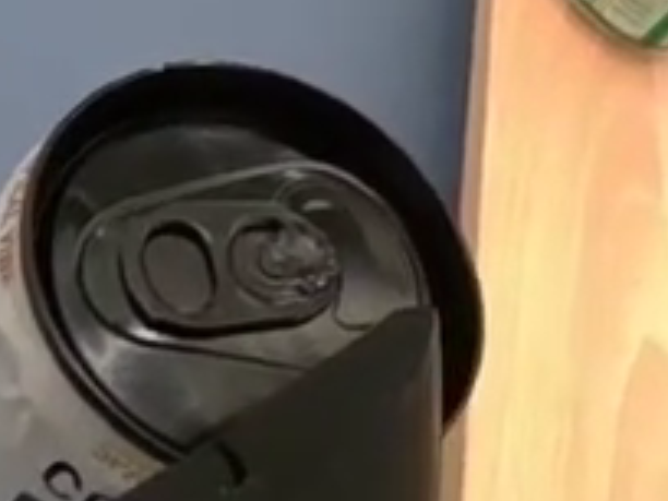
Along the camera's viewing axis, the spot at (302, 401) is 0.085 m out.
The straight-line distance between the spot at (302, 401) and the black-topped can seen at (221, 279) is 0.037 m.
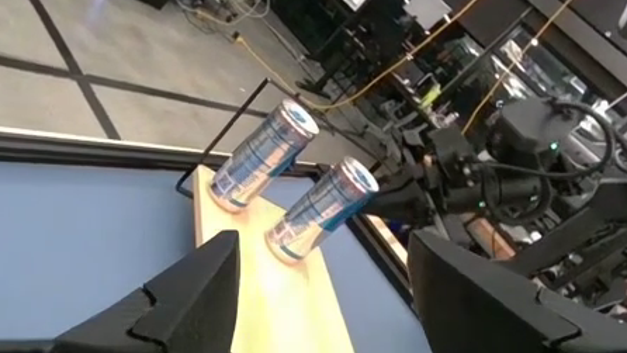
Along the camera's viewing axis, the spot at (96, 180) is 0.444 m out.
The straight-line distance between the spot at (582, 79) and the spot at (537, 75) is 0.272 m.
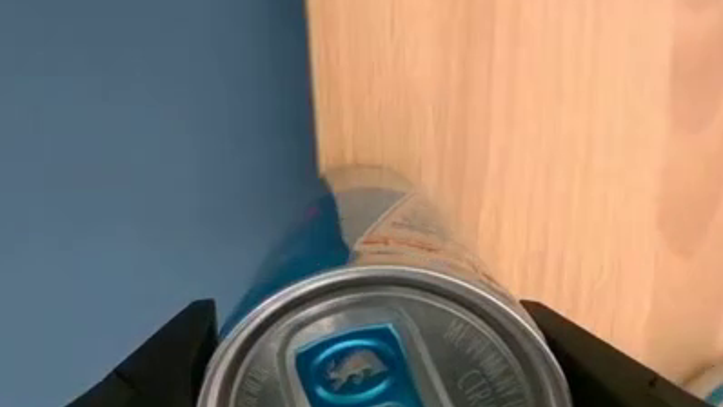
Along the camera's viewing axis, the spot at (522, 191) is 0.221 m out.
The straight-line distance between the spot at (104, 182) and the spot at (453, 88) is 0.137 m.
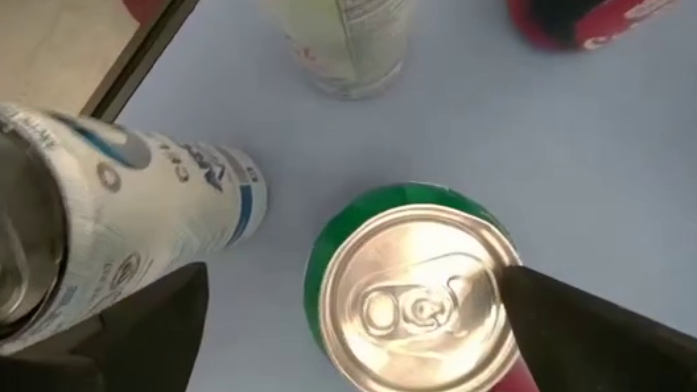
Along the camera's viewing axis, the upright green-and-red can seen at (421, 306) is 0.113 m out.
The straight-line distance between the upright green-and-red can seen at (421, 306) and the spot at (264, 181) is 0.133 m.
